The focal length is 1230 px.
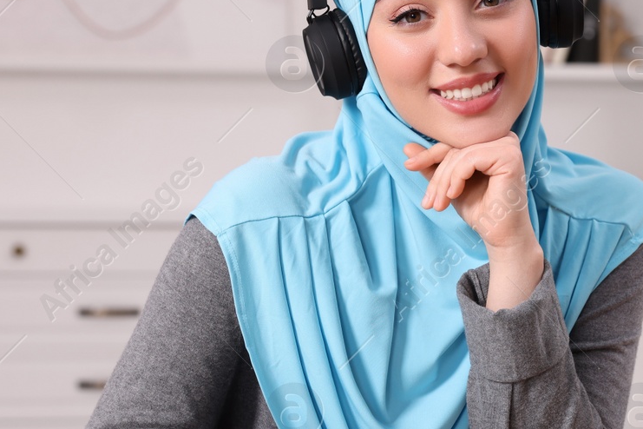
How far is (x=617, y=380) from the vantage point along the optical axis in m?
1.40

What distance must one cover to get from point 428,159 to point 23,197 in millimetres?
2447

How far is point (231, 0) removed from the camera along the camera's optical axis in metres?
3.63

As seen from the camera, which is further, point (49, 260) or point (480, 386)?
point (49, 260)

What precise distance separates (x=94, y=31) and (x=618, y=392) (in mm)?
2530

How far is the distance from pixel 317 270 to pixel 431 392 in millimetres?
185

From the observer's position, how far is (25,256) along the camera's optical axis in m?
3.45

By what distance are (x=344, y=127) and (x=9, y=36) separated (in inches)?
90.4

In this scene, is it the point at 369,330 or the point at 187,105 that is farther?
the point at 187,105

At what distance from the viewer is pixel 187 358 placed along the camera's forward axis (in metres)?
1.29

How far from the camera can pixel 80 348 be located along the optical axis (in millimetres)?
3437

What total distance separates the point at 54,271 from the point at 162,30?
0.75 meters

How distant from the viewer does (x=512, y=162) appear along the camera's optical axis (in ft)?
4.24

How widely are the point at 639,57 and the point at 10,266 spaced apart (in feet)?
6.20

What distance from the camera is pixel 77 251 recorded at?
3.48 m

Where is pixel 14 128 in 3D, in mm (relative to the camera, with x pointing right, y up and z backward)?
(-857, 242, -3604)

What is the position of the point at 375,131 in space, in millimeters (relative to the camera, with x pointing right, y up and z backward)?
(63, 97, -1443)

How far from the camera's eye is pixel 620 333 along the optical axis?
4.70 feet

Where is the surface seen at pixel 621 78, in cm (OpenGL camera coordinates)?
(89, 41, -360)

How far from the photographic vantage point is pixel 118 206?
3.55m

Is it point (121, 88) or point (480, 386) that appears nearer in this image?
point (480, 386)
